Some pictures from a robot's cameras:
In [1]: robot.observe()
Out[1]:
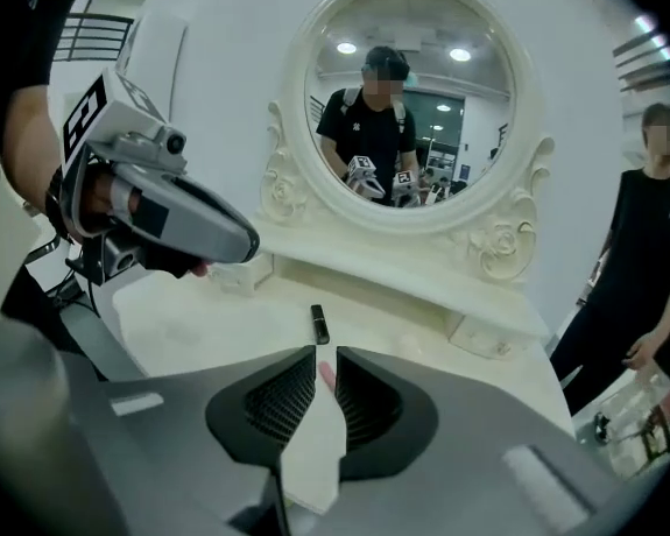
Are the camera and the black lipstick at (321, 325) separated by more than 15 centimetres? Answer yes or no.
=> Yes
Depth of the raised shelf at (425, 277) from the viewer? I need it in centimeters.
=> About 30.2 centimetres
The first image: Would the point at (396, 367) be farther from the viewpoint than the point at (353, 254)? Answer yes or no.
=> No
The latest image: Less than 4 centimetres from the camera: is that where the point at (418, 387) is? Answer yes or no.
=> No
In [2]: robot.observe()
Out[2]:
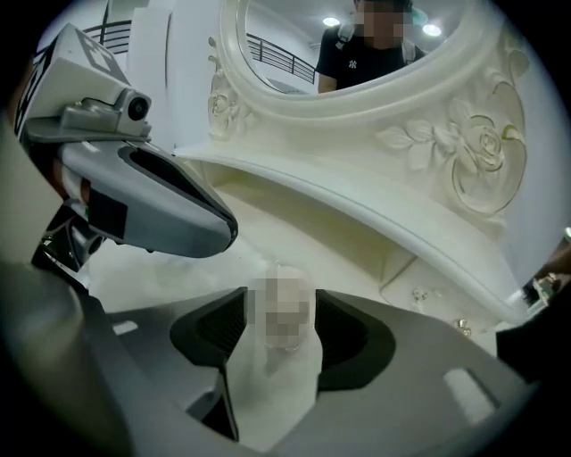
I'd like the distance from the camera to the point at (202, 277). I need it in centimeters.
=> About 14.4 centimetres
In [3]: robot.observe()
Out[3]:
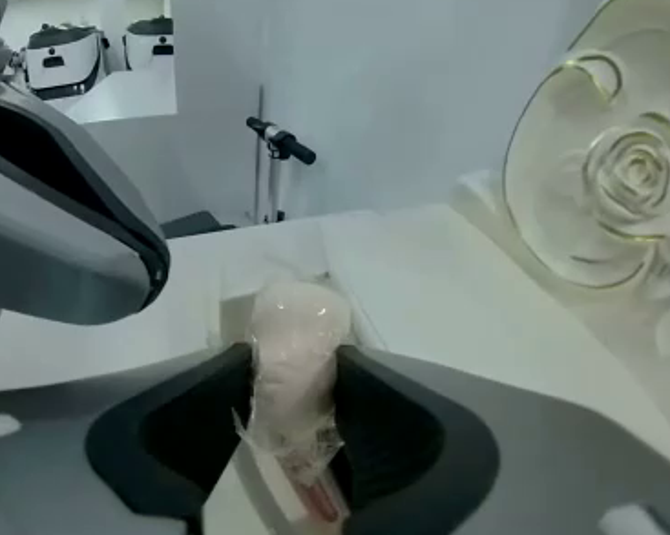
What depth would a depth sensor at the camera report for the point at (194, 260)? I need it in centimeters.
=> About 25.5 centimetres
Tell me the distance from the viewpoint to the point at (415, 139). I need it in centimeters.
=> About 29.1 centimetres
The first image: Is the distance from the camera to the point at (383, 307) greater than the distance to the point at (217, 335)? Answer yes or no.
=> Yes
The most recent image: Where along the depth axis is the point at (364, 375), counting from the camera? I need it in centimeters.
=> About 9.5 centimetres
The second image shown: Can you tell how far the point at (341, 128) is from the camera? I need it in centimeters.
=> About 15.7 centimetres
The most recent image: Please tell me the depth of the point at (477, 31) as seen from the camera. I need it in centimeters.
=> About 18.5 centimetres
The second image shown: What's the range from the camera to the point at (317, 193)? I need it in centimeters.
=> About 11.5 centimetres
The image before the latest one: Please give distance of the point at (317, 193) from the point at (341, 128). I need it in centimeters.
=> About 12.5 centimetres
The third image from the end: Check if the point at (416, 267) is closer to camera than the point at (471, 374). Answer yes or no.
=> No
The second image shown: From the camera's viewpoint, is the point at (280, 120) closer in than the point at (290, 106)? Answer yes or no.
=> No
